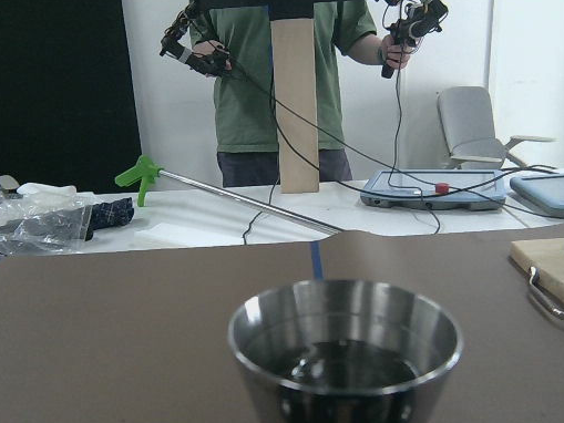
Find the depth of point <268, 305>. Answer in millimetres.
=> 252
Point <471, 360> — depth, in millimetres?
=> 388
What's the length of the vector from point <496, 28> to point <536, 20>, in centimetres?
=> 19.0
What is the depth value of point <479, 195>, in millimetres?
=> 1031
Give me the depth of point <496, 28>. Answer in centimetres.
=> 237.5
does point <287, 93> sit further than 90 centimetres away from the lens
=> yes
